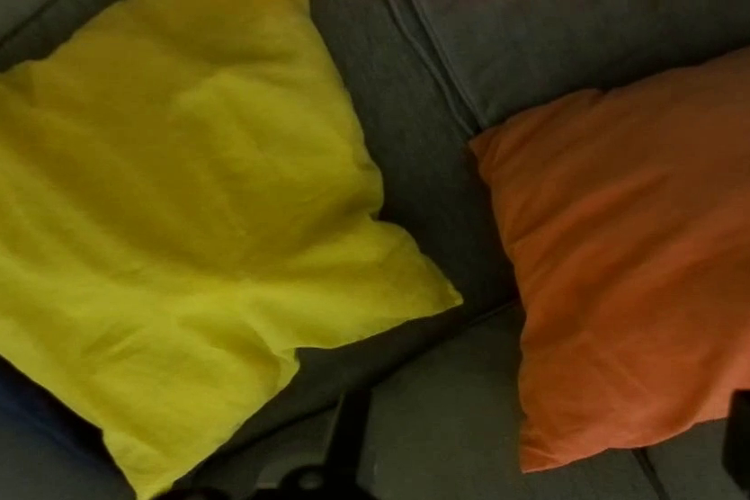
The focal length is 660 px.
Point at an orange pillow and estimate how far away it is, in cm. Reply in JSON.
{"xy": [747, 253], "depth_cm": 52.9}
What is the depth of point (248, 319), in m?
0.583
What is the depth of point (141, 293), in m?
0.543
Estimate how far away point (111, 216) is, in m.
0.541
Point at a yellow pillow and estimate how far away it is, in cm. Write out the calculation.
Position in the image: (120, 194)
Edge pixels: (53, 55), (244, 421)
Span in the image = √((244 - 53)² + (421 - 55)²) = 413 px
Physical span ≈ 36.6 cm
Depth = focal length × physical span / span in the image = 660 × 36.6 / 413 = 58.5 cm
